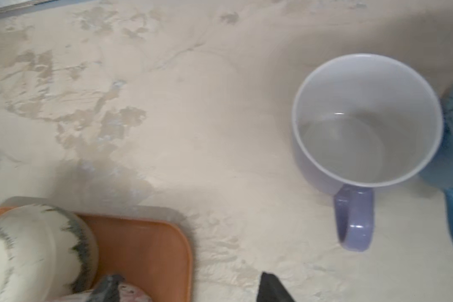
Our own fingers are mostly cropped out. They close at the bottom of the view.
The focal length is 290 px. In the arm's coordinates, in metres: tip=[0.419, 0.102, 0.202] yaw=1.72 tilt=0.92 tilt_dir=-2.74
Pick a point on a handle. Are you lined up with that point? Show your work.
Handle: at (355, 197)
Where the gripper would land if it went straight down: (250, 276)
Offset right in the image ≈ 0.080 m
Offset up in the image ≈ 0.045 m
Image right, in the arm's axes = (cos(yaw), sin(yaw)) = (cos(1.72), sin(1.72)) = (-0.149, 0.989)
Image up, in the arm's axes = (-sin(yaw), cos(yaw)) = (-0.989, -0.149)
Move = offset right × image right + offset up × image up = 0.080 × (-0.149, 0.989) + 0.045 × (-0.989, -0.149) = (-0.056, 0.072) m
Goal = tip + move = (0.419, 0.102) + (-0.056, 0.072) = (0.363, 0.174) m
Length of the move = √((-0.056)² + 0.072²) = 0.091 m
Lined up (within 0.02 m)? 0.091 ≥ 0.02, so no
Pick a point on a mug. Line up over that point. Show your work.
Mug: at (367, 110)
Where the gripper would land if it went straight down: (250, 276)
Offset right in the image ≈ 0.116 m
Offset up in the image ≈ 0.126 m
Image right, in the arm's axes = (cos(yaw), sin(yaw)) = (cos(1.72), sin(1.72)) = (-0.149, 0.989)
Image up, in the arm's axes = (-sin(yaw), cos(yaw)) = (-0.989, -0.149)
Move = offset right × image right + offset up × image up = 0.116 × (-0.149, 0.989) + 0.126 × (-0.989, -0.149) = (-0.142, 0.096) m
Goal = tip + move = (0.419, 0.102) + (-0.142, 0.096) = (0.277, 0.198) m
Length of the move = √((-0.142)² + 0.096²) = 0.171 m
Lined up to begin with (within 0.02 m)? 0.171 ≥ 0.02, so no
